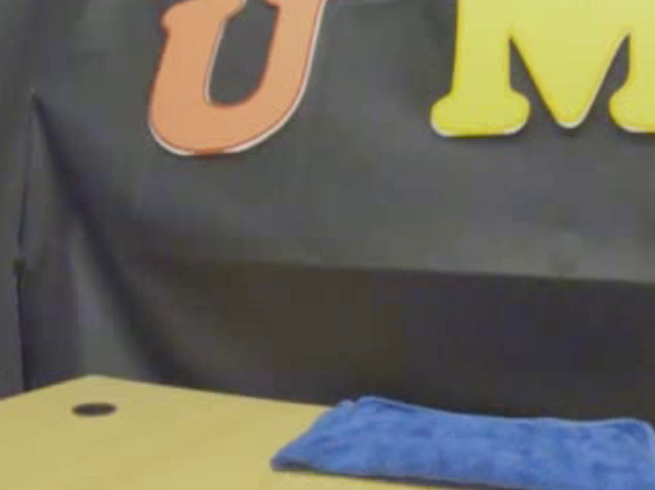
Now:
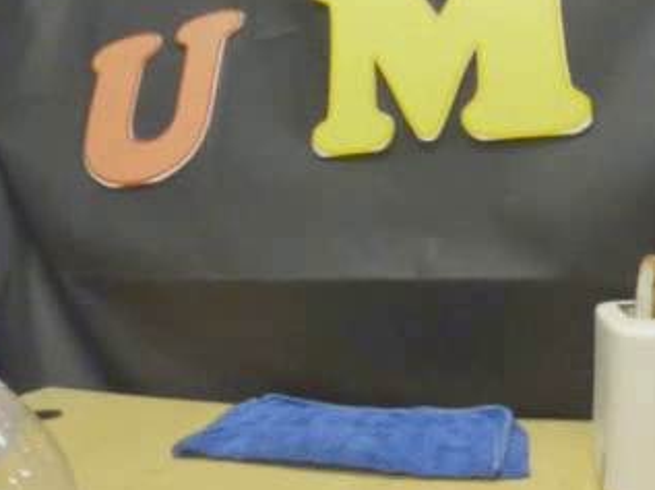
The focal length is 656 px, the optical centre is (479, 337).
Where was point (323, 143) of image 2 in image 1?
[444, 122]
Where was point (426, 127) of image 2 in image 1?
[568, 112]
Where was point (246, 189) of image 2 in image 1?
[348, 166]
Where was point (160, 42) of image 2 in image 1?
[245, 1]
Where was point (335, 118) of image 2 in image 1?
[460, 95]
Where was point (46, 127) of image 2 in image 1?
[105, 86]
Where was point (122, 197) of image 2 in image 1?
[195, 167]
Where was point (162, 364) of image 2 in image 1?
[227, 356]
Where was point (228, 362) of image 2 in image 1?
[309, 357]
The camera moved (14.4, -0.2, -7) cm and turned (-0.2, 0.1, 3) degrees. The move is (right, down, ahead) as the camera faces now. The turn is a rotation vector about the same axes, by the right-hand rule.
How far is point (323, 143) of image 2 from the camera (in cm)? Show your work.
In image 1: (444, 122)
Lens distortion: too large to triangulate
Depth ≈ 79.7 cm
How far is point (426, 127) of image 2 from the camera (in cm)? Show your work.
In image 1: (568, 112)
Lens distortion: too large to triangulate
Depth ≈ 74.3 cm
